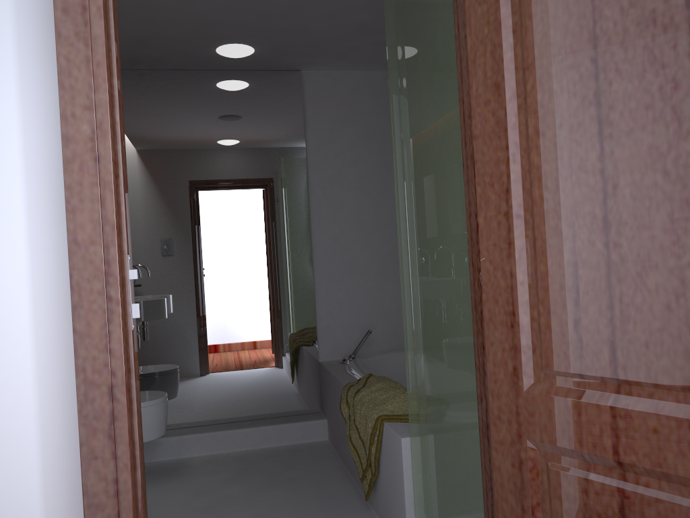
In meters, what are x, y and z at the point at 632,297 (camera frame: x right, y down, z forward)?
(0.45, 0.06, 0.94)

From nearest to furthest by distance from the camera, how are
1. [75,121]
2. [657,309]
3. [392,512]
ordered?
1. [657,309]
2. [75,121]
3. [392,512]

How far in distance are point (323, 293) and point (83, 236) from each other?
2.85m

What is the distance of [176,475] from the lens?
3183 millimetres

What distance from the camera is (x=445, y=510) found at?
1.89 metres

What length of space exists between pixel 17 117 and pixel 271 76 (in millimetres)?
2870

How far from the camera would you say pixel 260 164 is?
3.76m

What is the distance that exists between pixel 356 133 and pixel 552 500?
3116 millimetres

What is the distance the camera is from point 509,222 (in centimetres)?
112

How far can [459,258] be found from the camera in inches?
65.5

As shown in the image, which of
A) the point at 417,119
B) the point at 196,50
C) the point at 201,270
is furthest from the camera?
the point at 201,270

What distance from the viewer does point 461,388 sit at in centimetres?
170

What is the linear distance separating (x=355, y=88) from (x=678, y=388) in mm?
3321

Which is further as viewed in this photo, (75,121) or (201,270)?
(201,270)

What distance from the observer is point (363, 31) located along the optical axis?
3.24 meters

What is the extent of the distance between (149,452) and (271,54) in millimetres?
2418

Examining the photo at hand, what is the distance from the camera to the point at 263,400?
3.74 m

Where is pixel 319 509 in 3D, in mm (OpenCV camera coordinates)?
(-112, 1105, 2637)

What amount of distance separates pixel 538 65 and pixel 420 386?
1.27m

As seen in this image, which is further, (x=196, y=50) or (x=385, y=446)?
(x=196, y=50)

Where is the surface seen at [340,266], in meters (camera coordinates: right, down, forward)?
(-0.03, 0.05, 3.88)

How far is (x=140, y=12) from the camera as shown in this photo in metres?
2.84

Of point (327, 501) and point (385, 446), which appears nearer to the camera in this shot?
point (385, 446)
